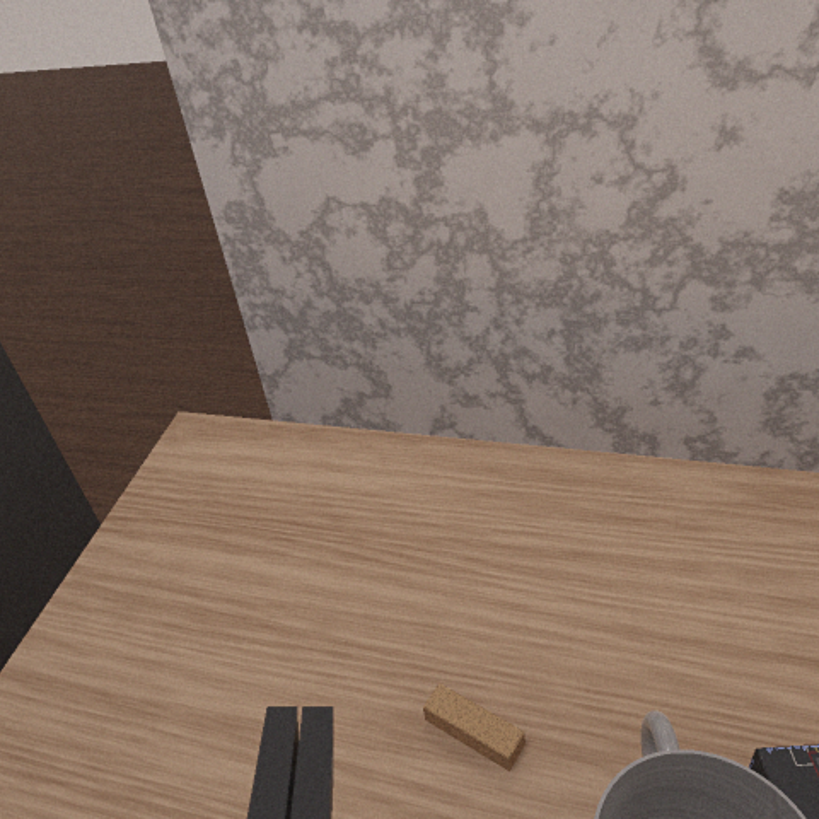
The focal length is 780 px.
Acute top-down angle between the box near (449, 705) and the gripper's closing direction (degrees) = 37
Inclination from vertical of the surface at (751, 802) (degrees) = 1
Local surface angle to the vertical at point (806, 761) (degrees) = 90
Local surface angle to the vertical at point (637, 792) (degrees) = 1
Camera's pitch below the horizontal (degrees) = 41
